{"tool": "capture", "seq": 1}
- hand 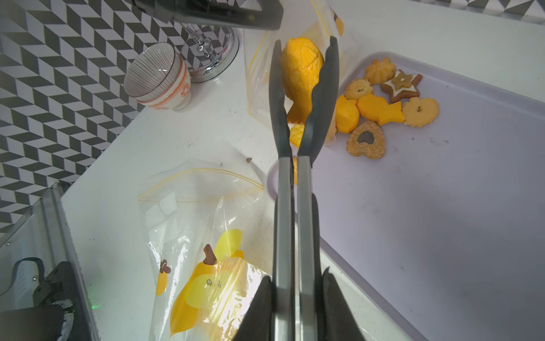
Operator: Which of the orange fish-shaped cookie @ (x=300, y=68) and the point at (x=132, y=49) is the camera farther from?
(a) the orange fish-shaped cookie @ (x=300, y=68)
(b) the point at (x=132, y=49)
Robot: b
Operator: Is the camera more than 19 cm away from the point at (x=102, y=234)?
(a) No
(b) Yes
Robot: b
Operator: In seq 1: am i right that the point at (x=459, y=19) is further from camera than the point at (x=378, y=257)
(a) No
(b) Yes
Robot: b
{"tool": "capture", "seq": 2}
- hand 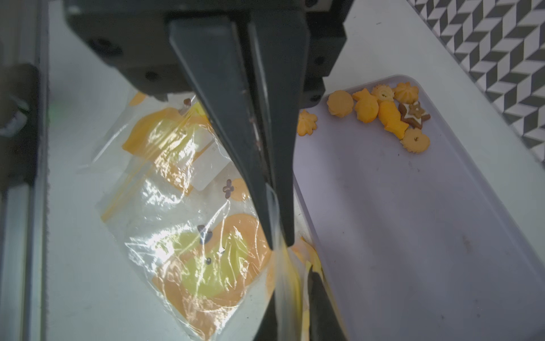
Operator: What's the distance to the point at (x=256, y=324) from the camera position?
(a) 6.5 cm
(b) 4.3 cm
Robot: a
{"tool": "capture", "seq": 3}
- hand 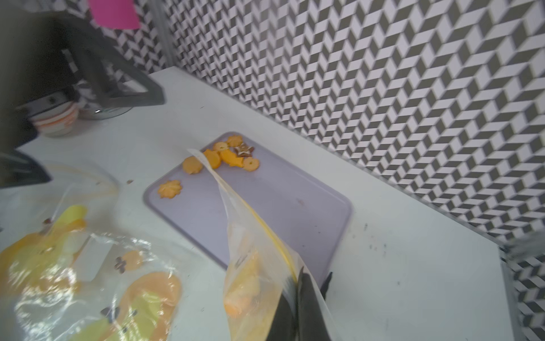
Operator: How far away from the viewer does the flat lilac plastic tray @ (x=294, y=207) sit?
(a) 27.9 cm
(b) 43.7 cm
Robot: b
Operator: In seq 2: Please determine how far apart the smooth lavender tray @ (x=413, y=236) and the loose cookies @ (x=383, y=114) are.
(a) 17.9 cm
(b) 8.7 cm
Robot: a
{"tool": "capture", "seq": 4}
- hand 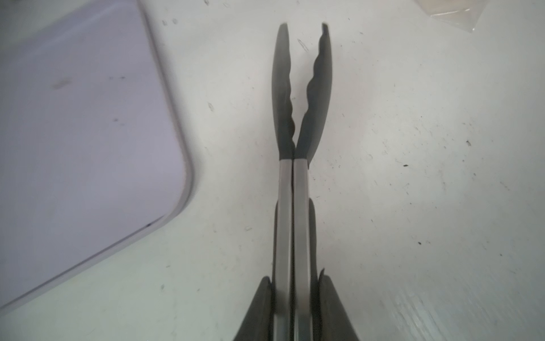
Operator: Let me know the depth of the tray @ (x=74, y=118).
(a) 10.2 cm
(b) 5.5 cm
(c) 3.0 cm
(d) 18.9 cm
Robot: d
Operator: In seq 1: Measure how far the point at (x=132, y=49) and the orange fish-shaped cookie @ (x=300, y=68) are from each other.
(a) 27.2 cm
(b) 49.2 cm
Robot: b
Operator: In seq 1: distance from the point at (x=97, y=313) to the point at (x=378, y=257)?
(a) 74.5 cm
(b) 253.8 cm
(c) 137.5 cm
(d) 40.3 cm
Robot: d
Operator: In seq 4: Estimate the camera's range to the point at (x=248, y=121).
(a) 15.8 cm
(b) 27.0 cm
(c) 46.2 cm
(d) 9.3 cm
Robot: a
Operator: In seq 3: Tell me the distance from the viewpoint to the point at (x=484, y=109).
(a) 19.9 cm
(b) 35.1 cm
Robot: b
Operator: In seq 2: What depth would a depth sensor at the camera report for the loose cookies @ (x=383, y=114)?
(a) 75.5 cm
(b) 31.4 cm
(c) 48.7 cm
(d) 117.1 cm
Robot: b
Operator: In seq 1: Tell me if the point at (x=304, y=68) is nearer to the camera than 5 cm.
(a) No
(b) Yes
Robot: a
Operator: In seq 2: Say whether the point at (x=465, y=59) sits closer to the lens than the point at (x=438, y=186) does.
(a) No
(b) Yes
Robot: a
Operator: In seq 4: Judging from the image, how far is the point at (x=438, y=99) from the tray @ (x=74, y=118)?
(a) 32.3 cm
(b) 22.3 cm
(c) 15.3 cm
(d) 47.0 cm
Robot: a
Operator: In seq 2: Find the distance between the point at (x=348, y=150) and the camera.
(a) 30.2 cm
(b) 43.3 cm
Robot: a
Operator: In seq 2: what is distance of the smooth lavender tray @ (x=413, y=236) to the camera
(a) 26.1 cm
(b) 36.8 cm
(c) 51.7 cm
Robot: a
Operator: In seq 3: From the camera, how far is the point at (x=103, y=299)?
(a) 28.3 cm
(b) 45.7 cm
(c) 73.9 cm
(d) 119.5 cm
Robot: a
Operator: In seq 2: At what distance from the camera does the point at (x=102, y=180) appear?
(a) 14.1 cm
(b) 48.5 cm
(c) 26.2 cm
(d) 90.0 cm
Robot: c
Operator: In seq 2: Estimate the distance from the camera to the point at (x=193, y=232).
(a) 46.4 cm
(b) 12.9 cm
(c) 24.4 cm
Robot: c
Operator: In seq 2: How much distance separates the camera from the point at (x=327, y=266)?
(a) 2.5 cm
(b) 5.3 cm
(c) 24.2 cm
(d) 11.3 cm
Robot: c
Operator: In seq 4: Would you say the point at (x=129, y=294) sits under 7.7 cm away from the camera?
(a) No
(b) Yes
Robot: a
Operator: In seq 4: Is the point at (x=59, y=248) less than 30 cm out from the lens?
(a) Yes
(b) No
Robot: a
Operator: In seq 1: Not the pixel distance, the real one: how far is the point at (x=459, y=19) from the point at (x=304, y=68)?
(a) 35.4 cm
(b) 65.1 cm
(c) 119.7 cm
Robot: a
